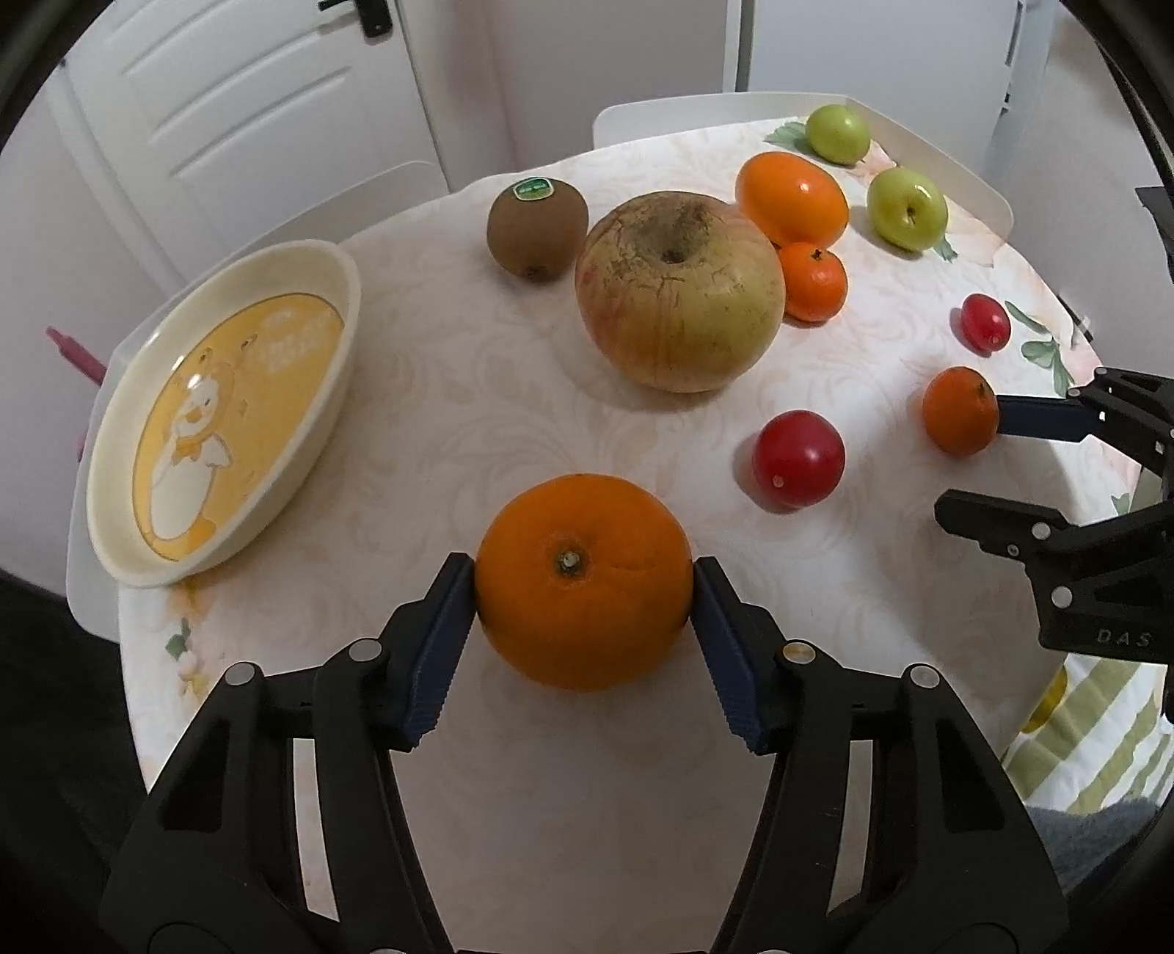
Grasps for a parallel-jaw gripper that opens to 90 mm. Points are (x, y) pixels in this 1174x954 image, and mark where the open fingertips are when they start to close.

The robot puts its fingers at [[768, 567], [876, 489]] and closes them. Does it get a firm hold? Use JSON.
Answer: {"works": false, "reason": "slips"}

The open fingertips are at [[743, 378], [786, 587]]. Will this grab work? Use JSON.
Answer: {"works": false, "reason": "blocked"}

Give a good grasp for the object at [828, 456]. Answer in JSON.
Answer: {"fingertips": [[725, 487], [846, 454]]}

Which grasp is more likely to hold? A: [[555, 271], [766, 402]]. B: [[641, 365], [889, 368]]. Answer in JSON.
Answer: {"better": "A", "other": "finger_hits_object"}

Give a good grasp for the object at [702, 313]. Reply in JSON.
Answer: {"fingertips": [[549, 292], [806, 328]]}

